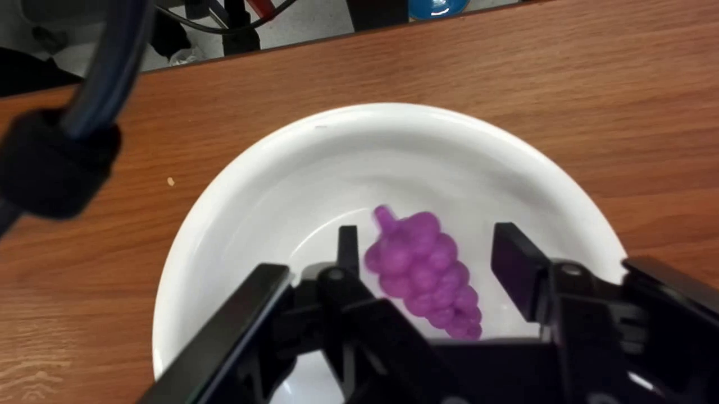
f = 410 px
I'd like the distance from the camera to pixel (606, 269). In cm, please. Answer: around 16.1 cm
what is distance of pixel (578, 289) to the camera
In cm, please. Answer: around 11.4 cm
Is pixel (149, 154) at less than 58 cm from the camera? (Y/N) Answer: Y
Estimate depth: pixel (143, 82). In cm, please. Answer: around 27.1 cm
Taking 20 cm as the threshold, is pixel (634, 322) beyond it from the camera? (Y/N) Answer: N
